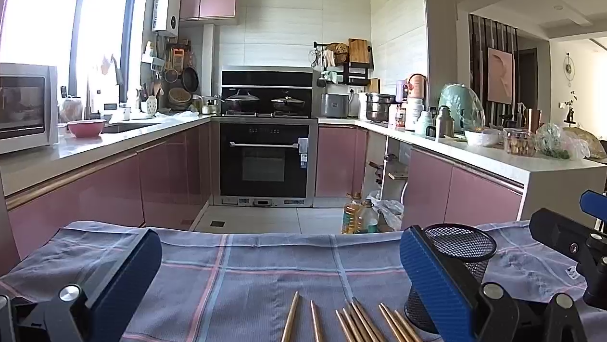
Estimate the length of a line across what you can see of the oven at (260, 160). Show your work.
Actual size ≈ 87.2 cm
Edges: (212, 160), (315, 162)
Apparent size = √((315 - 212)² + (162 - 160)²) = 103 px
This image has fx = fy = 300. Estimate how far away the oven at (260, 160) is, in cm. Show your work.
Distance from the camera = focal length · actual size / apparent size = 300 · 87.2 / 103 = 254.0 cm
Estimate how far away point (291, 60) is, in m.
2.902
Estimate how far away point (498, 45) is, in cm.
293.9
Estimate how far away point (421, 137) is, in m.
1.316
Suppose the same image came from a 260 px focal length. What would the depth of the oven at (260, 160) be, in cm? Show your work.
Distance from the camera = focal length · actual size / apparent size = 260 · 87.2 / 103 = 220.1 cm
